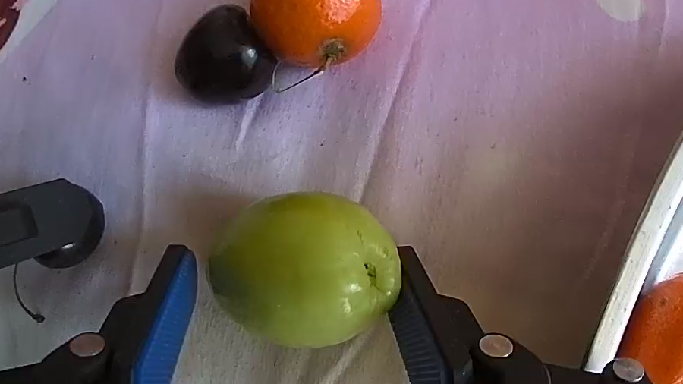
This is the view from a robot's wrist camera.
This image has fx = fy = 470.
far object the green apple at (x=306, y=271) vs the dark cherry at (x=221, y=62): the dark cherry
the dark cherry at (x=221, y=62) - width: 2.7cm
